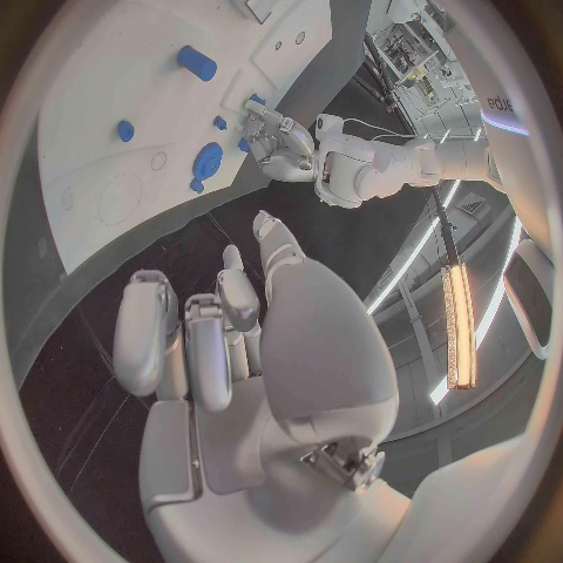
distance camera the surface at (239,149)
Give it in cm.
Roughly 30.5 centimeters.
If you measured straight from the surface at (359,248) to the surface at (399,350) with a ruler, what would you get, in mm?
Approximately 2015 millimeters.
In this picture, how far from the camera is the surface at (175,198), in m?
I'd say 0.232 meters.
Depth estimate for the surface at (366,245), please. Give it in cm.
Its depth is about 108.7 centimeters.
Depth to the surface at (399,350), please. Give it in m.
Somewhere near 2.038 meters.
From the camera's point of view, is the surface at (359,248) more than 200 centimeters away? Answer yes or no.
No.
